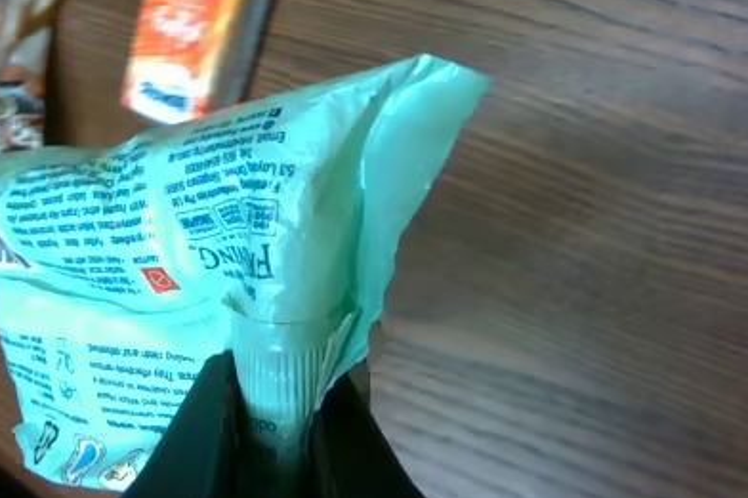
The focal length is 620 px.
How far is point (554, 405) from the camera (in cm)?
22.0
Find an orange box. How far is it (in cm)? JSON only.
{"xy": [203, 14], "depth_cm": 25.4}
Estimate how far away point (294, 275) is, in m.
0.08
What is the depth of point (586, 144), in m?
0.21
